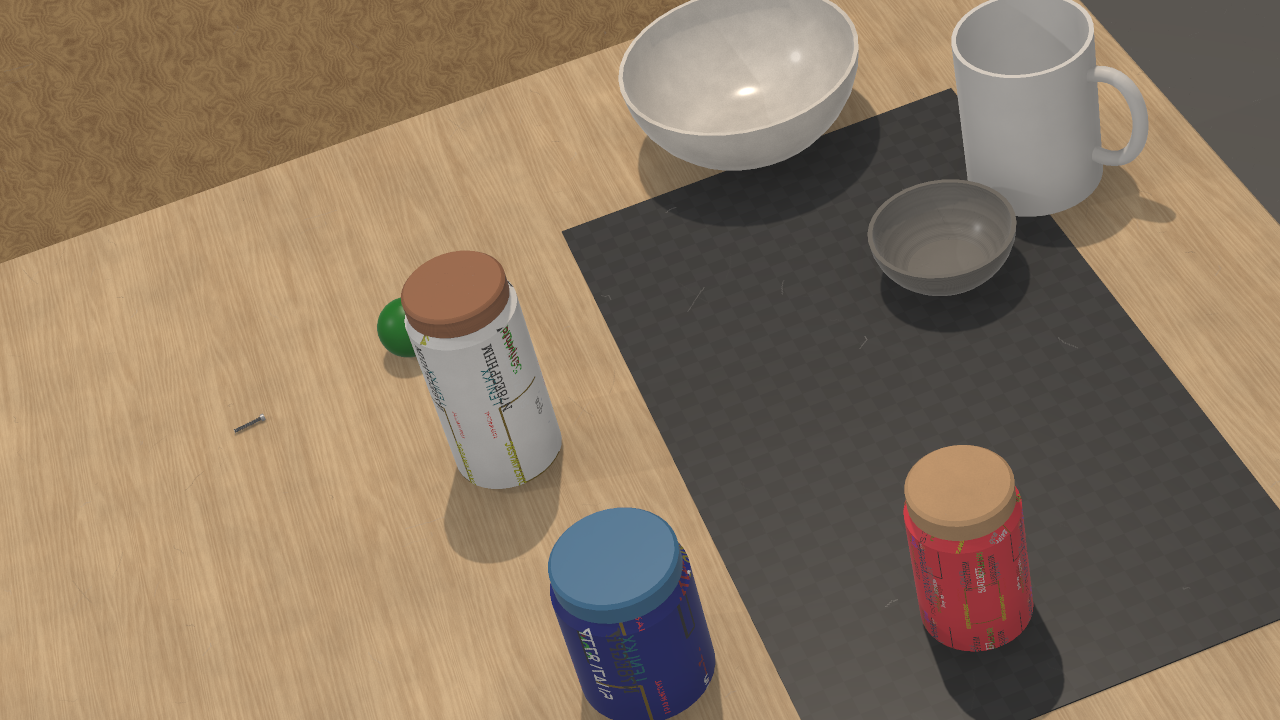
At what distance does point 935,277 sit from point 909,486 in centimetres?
24.5

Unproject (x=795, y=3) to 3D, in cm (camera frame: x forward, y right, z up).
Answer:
(154.3, 10.9, 25.0)

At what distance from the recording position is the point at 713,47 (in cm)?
156.8

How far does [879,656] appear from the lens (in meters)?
1.193

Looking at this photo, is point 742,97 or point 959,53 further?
point 742,97

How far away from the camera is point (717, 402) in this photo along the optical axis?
4.449 ft

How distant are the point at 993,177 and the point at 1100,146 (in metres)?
0.074

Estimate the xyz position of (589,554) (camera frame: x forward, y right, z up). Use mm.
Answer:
(1151, -26, -102)

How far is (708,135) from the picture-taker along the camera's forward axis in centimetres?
144.1

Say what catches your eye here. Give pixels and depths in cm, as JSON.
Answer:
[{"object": "mug", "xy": [1040, 112], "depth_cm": 136.1}]

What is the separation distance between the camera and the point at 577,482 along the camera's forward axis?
1333 mm

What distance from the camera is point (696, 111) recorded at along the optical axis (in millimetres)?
1557

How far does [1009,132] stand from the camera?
1.376 m

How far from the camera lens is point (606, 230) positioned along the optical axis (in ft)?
4.903

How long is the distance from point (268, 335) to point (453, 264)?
0.851ft

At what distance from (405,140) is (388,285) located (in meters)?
0.159

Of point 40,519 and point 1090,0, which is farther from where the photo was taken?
point 1090,0

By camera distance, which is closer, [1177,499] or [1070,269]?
[1177,499]
